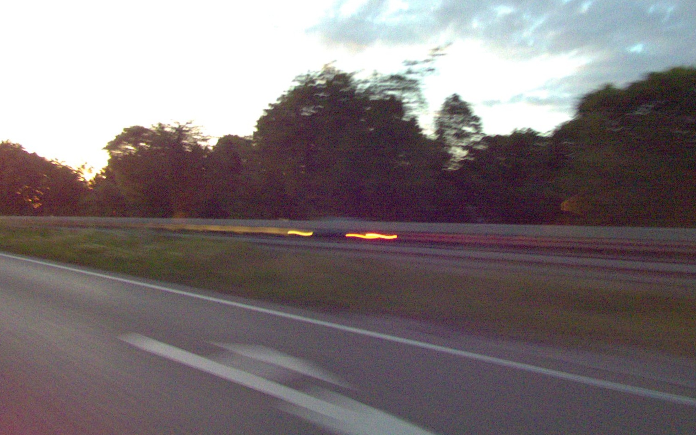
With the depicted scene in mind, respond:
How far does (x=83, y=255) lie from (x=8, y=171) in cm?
5819

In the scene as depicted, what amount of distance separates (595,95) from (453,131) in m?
9.92

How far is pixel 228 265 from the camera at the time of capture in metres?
10.5

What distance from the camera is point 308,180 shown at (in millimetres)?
27475

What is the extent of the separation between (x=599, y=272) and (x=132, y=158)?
38.7 meters

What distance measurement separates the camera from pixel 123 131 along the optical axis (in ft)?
132

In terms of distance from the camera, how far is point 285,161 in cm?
2656

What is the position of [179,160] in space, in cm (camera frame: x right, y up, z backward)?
(-1346, 439, -3574)

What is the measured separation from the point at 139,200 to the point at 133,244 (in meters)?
28.7

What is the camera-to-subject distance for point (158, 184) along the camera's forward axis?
139 feet

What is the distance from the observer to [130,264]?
10904mm

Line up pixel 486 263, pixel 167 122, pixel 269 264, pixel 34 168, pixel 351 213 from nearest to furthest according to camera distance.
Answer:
pixel 486 263 < pixel 269 264 < pixel 351 213 < pixel 167 122 < pixel 34 168

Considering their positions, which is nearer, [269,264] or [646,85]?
[269,264]

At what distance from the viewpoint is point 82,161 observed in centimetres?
7476

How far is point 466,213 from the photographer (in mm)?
31820

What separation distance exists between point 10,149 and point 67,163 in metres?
15.7

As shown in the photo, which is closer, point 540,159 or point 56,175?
point 540,159

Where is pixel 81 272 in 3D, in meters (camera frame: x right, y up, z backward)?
(-6.29, -1.26, -10.52)

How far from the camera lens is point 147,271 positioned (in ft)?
33.4

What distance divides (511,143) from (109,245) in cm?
3122

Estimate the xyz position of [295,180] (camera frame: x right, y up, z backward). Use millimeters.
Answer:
(-3194, 2180, -27491)

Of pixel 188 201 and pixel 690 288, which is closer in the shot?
pixel 690 288

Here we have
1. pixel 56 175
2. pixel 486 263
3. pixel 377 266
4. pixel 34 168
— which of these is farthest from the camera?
pixel 34 168
